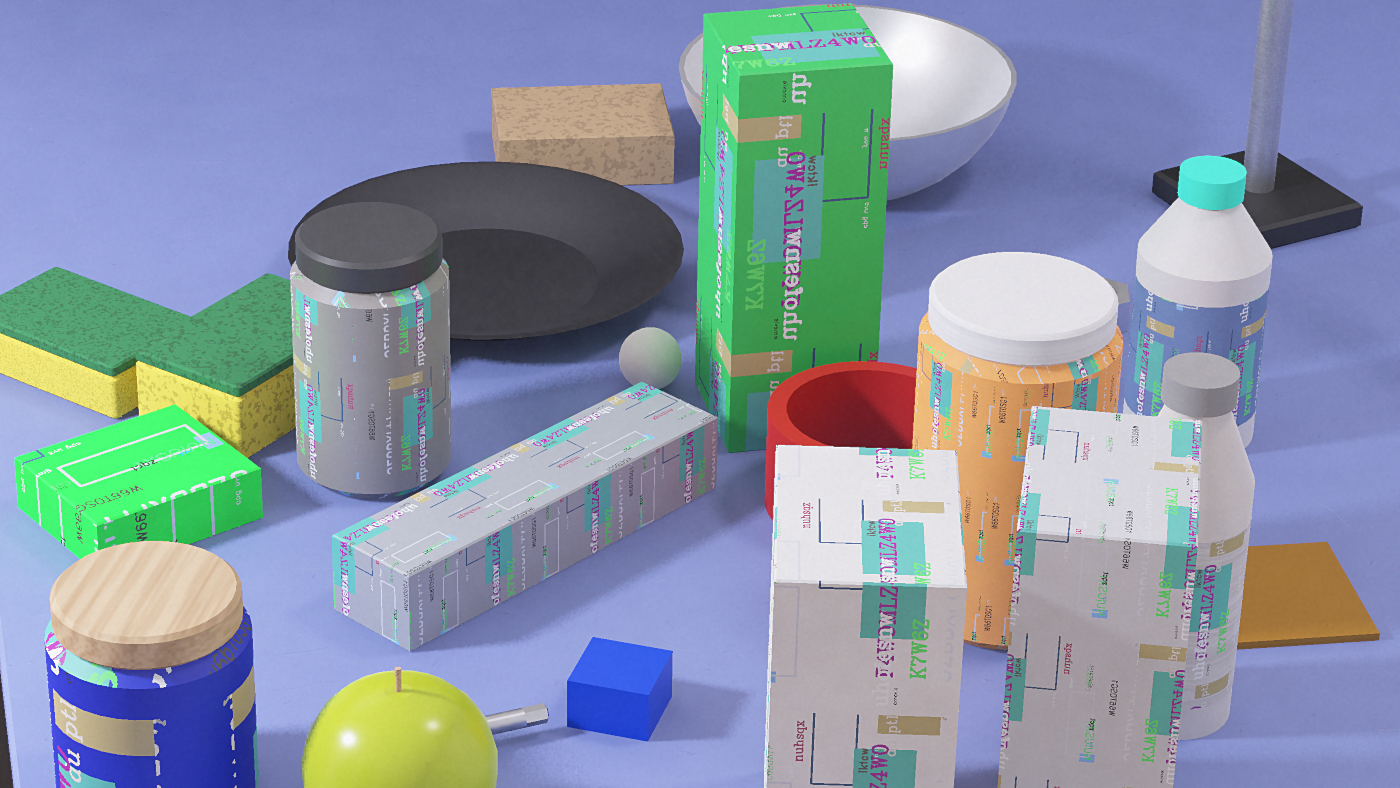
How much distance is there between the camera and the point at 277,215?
1.888m

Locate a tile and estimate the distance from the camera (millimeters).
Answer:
(1300,599), 1573 millimeters

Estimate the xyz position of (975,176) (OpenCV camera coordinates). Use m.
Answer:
(0.148, -0.117, 1.947)

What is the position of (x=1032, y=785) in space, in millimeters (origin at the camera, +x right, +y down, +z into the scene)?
(125, 147, 1357)

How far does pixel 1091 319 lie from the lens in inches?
58.17

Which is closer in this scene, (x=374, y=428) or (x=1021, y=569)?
(x=1021, y=569)

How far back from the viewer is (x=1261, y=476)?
1673 mm

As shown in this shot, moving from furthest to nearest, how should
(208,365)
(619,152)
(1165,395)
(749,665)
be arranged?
1. (619,152)
2. (208,365)
3. (749,665)
4. (1165,395)

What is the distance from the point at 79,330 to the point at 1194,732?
1.874ft

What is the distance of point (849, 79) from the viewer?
160.0 centimetres

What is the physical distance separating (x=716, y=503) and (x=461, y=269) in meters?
0.254

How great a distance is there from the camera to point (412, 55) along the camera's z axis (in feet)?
6.797

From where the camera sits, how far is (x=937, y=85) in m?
1.979

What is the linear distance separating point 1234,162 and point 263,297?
46.0cm

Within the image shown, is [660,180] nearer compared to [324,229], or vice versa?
[324,229]

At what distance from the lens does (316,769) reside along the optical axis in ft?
4.502

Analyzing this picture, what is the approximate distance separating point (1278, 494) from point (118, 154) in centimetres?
67.0

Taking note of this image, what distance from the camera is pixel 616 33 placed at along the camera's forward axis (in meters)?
2.106
